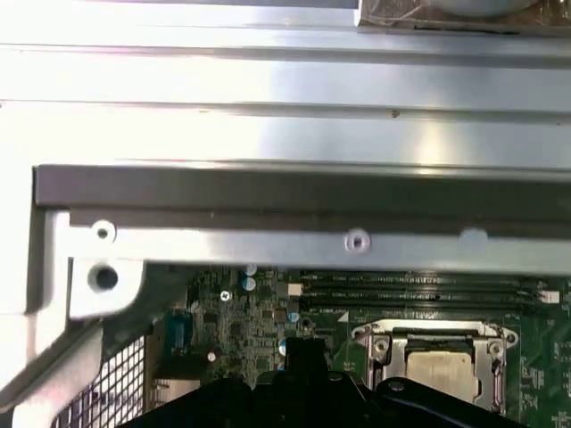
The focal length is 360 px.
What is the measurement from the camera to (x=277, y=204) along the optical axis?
0.225 feet

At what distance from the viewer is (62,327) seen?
0.071 meters

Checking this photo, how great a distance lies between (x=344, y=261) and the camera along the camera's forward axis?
0.069 meters

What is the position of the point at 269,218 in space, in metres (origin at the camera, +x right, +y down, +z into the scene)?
(-0.003, 0.000, 0.069)

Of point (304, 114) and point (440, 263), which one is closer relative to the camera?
point (440, 263)

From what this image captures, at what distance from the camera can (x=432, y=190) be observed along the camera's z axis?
68 millimetres

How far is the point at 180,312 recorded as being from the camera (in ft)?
0.692

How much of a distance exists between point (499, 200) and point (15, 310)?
97 millimetres

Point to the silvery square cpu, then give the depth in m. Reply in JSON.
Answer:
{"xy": [442, 364], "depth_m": 0.207}

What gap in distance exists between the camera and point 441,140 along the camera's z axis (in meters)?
0.248

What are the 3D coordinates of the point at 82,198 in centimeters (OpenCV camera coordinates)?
(-4.0, -0.4, 7.0)

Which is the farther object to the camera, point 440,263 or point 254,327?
point 254,327

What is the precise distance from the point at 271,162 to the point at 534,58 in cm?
19.9

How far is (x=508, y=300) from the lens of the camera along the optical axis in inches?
8.42

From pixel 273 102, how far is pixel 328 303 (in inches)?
5.52

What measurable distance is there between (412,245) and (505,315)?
0.627 ft

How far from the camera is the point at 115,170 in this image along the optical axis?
0.070 metres

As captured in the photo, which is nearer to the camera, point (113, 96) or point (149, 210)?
point (149, 210)
